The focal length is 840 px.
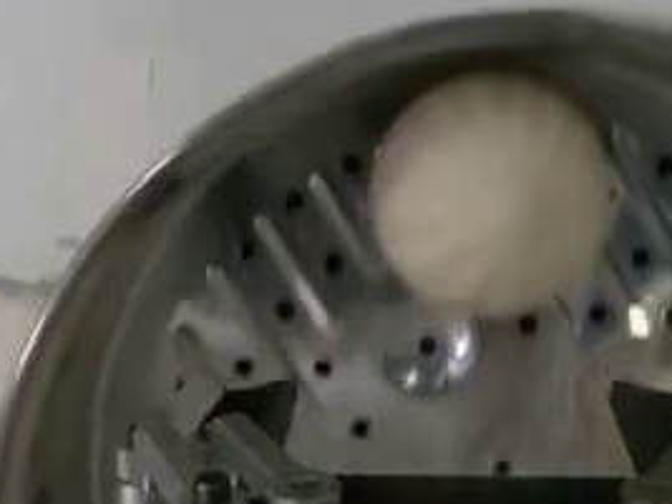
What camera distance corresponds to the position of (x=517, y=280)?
0.245 m

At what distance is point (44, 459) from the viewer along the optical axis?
247mm

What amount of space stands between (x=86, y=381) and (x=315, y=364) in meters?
0.074

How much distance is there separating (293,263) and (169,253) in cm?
4.1

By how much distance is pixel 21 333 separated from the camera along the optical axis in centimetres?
24.0

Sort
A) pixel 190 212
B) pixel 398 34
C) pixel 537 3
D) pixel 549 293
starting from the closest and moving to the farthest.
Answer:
pixel 398 34, pixel 549 293, pixel 190 212, pixel 537 3

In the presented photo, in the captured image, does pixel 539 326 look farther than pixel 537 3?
No

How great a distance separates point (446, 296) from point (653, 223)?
0.083m

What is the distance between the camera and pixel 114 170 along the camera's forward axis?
17.19 inches

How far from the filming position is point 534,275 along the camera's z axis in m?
0.245

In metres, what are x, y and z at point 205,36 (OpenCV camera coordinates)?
(-0.065, -0.109, 0.426)

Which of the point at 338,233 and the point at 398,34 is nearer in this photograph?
the point at 398,34

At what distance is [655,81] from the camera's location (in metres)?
0.261

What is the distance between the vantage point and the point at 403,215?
0.249 m

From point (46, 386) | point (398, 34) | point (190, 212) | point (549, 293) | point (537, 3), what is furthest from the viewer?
point (537, 3)

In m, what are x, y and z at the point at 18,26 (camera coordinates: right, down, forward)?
(-0.158, -0.113, 0.428)

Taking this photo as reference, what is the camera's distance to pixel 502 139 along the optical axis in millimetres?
238

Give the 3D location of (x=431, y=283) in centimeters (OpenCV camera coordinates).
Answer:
(3.0, 0.9, 25.3)

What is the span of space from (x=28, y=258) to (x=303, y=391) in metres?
0.214

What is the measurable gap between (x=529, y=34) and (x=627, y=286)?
0.379ft

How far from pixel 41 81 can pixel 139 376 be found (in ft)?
0.674

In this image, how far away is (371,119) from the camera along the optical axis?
0.277 metres

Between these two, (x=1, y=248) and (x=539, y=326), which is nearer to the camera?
(x=539, y=326)
